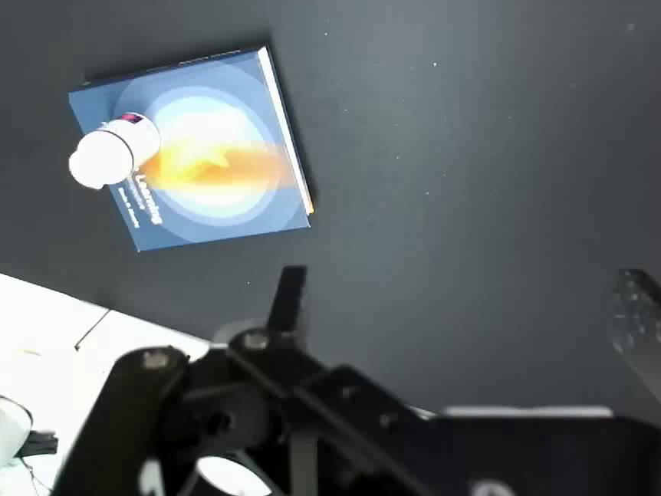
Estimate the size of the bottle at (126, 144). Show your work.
Actual span ≈ 10.5 cm
Edge pixels: (73, 175), (156, 128)
Span in pixels = √((156 − 73)² + (175 − 128)²) = 95 px
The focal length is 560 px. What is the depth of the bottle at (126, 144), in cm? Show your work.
Distance = focal length × actual span ÷ span in pixels = 560 × 10.5 ÷ 95 = 61.9 cm
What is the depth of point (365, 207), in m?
0.69
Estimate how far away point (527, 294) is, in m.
0.72
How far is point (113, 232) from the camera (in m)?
0.77
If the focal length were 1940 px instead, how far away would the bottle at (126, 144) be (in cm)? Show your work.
Distance = focal length × actual span ÷ span in pixels = 1940 × 10.5 ÷ 95 = 214.4 cm
